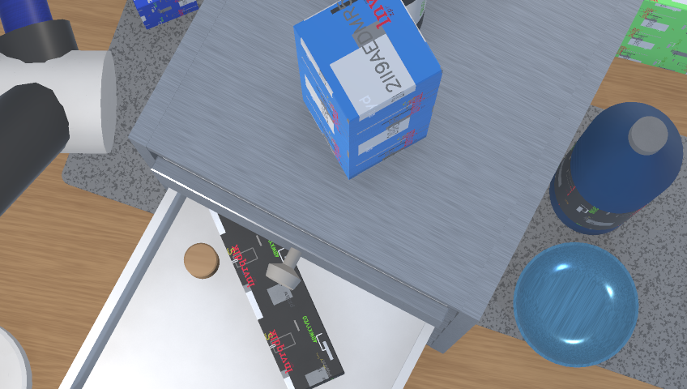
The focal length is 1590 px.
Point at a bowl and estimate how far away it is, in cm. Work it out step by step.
Location: (575, 305)
Edge pixels: (531, 260), (620, 349)
Size in pixels = √((620 - 531)² + (349 - 260)²) = 126 px
True size ≈ 12.3 cm
Depth = focal length × true size / size in pixels = 1590 × 12.3 / 126 = 155.2 cm
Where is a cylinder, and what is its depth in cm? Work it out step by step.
Location: (201, 260)
Edge pixels: (184, 260), (219, 260)
Size in pixels = 219 - 184 = 35 px
True size ≈ 2.9 cm
Depth = focal length × true size / size in pixels = 1590 × 2.9 / 35 = 131.7 cm
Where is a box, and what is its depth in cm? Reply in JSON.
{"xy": [281, 309], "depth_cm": 128.5}
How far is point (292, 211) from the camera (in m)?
1.166
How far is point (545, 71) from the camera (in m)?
1.182
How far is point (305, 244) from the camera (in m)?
1.180
